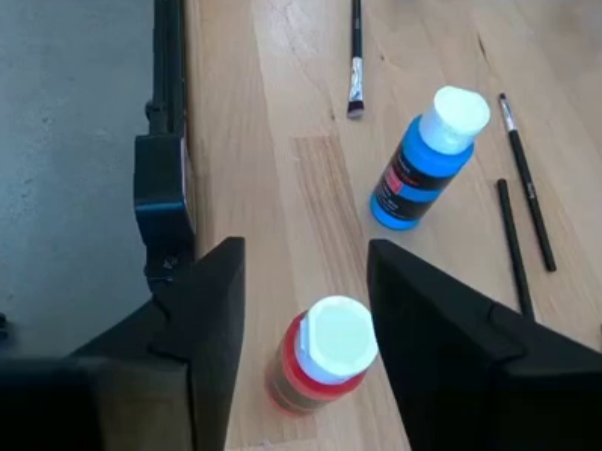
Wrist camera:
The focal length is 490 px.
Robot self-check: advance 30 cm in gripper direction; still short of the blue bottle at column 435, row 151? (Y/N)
N.
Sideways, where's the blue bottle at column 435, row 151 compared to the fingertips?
7.1 cm right.
